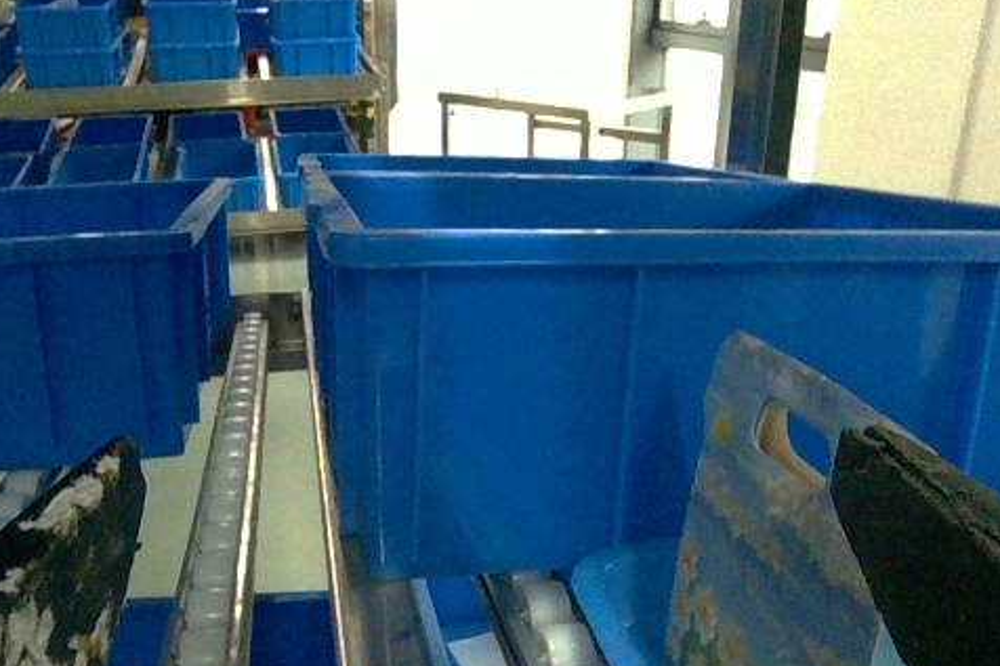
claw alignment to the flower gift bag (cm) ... right by 10.2, down by 17.3
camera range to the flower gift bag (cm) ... 26.8
